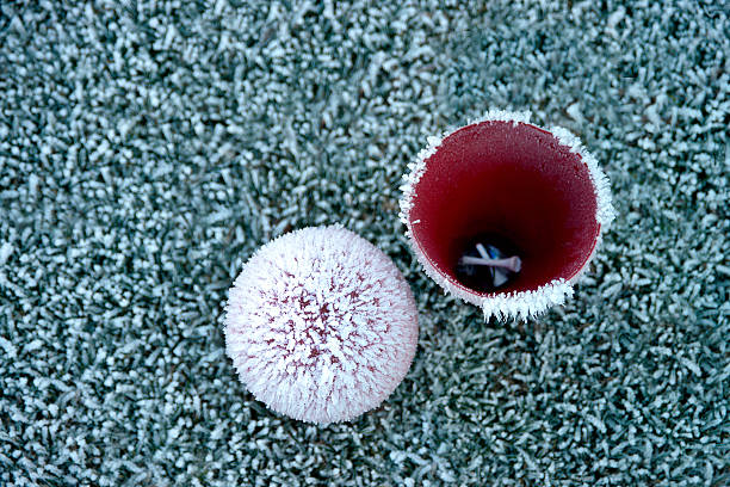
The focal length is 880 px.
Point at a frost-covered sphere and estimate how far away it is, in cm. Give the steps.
Pixel: (321, 326)
Edges: (285, 235), (357, 414)
Size in pixels = sqrt((357 - 285)^2 + (414 - 235)^2) = 193 px
Physical size ≈ 11.0 cm
Depth = focal length * physical size / size in pixels = 880 * 11.0 / 193 = 50.2 cm
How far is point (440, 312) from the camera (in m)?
0.629
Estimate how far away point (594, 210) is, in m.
0.482
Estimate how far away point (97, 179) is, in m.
0.657
